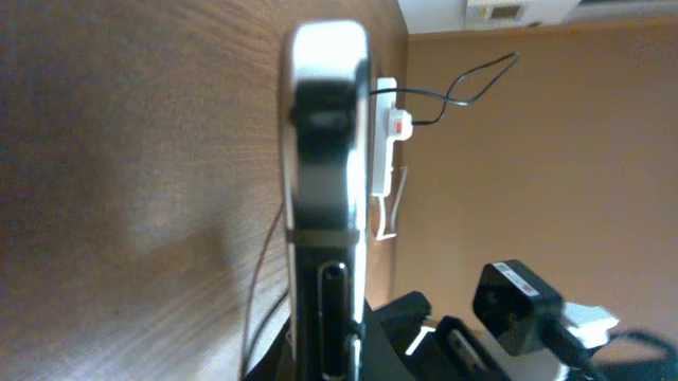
> How far is the surface at [560, 176] from where the picture was taken?
Approx. 32.5 inches.
> please estimate depth for the surface at [20, 40]
Approx. 4.1 inches.
> Report the depth value at the surface at [466, 135].
Approx. 35.1 inches.
